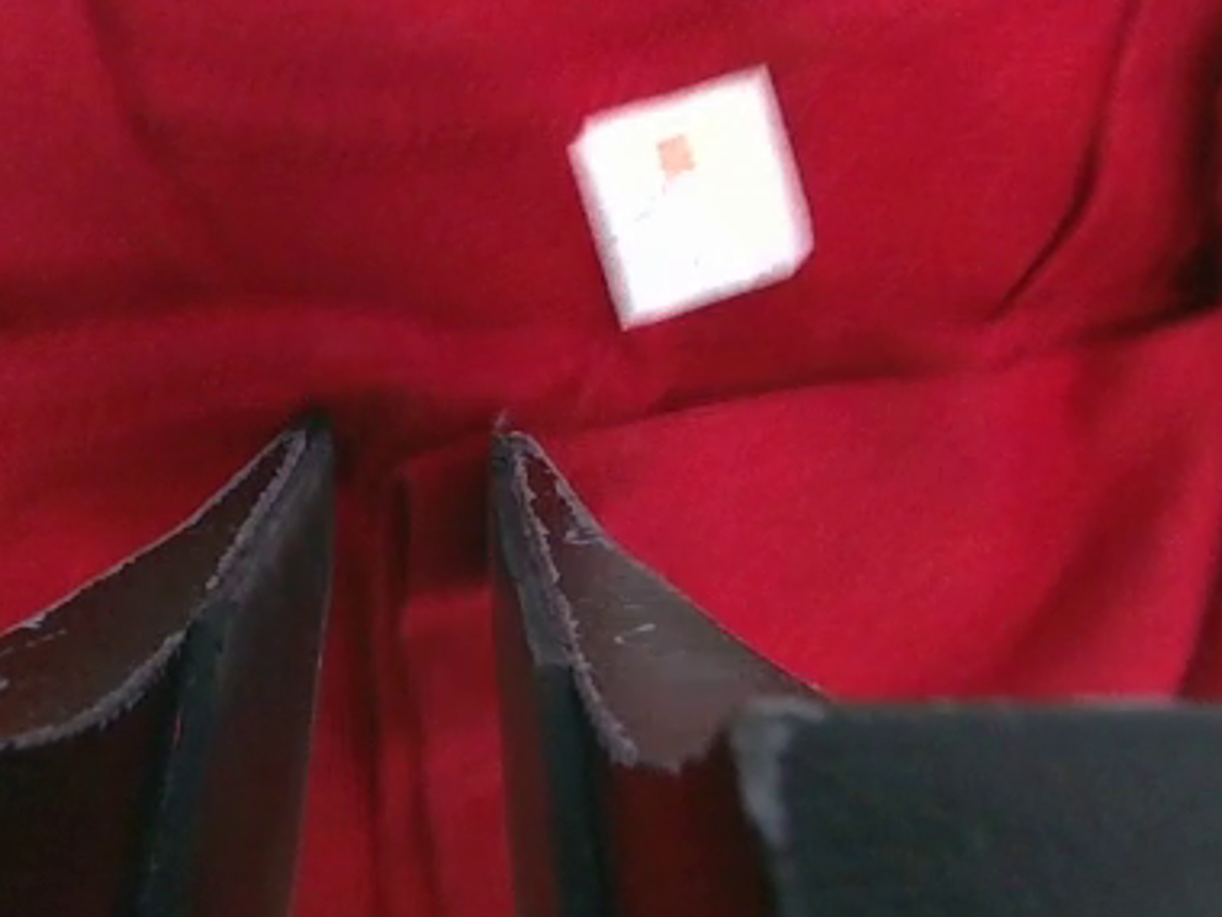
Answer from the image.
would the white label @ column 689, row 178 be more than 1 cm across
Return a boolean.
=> true
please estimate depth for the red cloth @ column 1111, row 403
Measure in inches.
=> Around 6.9 in.
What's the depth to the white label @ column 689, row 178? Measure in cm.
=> 16.7 cm, roughly.
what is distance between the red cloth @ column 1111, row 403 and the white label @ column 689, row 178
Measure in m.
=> Around 0.069 m.
